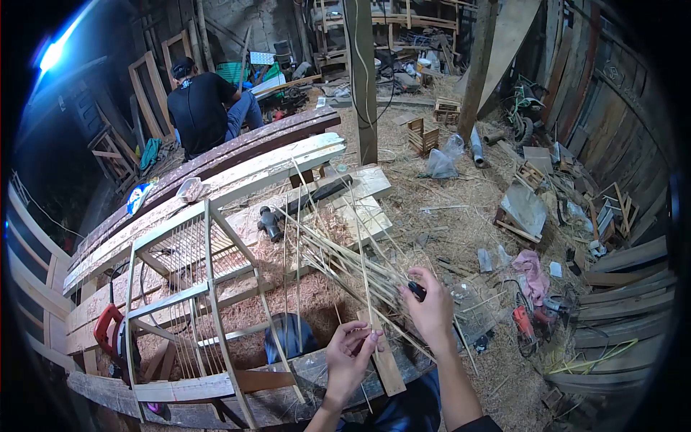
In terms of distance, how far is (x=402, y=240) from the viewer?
3.594ft

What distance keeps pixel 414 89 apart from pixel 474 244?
203.2 cm

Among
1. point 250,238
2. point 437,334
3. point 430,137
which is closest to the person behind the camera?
point 437,334

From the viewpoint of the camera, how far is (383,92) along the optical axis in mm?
2075

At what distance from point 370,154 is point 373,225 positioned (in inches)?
31.71

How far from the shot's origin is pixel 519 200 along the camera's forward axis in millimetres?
995

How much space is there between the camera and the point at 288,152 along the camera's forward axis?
2.366 ft

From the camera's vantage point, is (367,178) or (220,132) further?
(220,132)

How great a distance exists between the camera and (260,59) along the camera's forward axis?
2.19m

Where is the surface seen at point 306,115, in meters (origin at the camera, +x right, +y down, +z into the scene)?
(-0.169, -0.442, 0.858)

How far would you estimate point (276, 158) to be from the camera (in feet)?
2.33

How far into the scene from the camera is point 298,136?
0.85 meters

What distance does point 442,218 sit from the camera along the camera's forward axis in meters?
1.17

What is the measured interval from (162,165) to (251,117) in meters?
1.60

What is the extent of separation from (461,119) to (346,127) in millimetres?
972

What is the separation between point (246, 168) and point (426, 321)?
2.296 ft

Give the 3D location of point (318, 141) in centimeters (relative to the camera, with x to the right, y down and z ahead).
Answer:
(-10.1, -27.4, 74.4)

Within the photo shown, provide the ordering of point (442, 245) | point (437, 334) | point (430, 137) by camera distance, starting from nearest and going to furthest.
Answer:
point (437, 334), point (442, 245), point (430, 137)

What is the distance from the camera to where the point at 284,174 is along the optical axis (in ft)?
2.27

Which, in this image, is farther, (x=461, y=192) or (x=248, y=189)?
(x=461, y=192)

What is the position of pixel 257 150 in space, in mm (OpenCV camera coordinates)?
(-352, -271, 797)

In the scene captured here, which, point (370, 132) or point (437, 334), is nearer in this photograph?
point (437, 334)

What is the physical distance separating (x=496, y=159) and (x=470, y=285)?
1.58 metres
